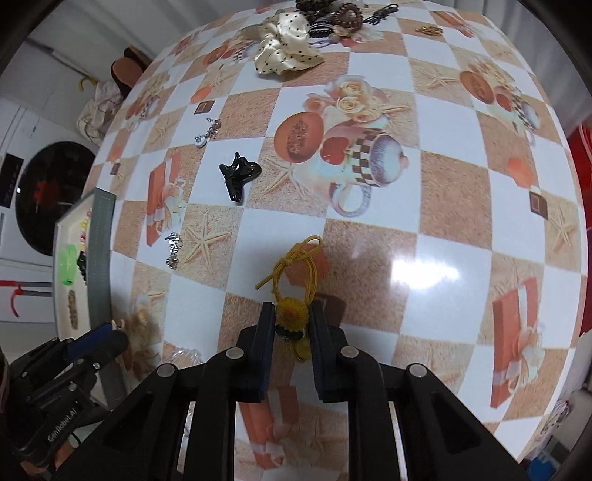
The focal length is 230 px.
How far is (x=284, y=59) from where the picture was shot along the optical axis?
159 mm

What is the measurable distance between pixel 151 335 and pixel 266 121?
0.234m

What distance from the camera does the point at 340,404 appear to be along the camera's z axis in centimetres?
13.1

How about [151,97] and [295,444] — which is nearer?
[295,444]

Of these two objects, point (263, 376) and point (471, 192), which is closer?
point (263, 376)

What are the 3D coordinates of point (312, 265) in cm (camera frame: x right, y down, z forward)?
(1.4, 0.8, 14.9)

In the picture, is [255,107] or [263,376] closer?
[263,376]

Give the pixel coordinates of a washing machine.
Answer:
(44, 200)

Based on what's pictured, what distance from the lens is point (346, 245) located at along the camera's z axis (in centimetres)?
14.7

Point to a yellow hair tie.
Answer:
(296,273)

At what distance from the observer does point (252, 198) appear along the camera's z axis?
0.172 meters

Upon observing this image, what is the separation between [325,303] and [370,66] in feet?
0.737

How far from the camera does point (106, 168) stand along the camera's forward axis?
0.266m

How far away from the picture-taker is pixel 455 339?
4.53 inches

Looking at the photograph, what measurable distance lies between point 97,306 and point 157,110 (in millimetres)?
280

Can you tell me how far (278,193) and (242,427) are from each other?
7.71 inches

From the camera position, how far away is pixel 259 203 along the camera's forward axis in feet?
0.555

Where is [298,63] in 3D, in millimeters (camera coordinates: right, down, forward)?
(7, -180, 163)

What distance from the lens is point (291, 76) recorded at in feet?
0.596
